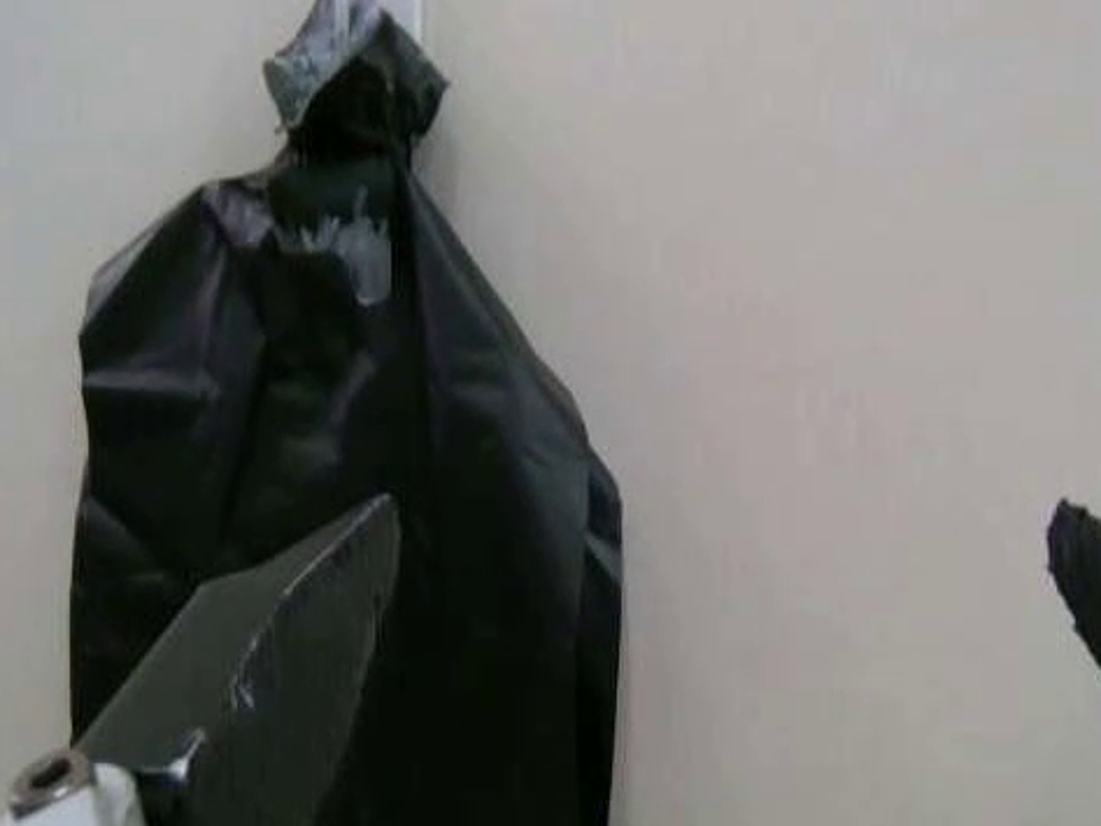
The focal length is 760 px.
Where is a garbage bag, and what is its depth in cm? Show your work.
Pixel: (303, 352)
Edge pixels: (79, 503), (621, 521)
Apparent size = sqrt((621 - 79)^2 + (521 - 503)^2) = 542 px
True size: about 29.3 cm
Distance from the camera = focal length * true size / apparent size = 760 * 29.3 / 542 = 41.1 cm
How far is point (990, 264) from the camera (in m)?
0.379
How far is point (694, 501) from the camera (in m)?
0.402
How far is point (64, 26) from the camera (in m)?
0.407
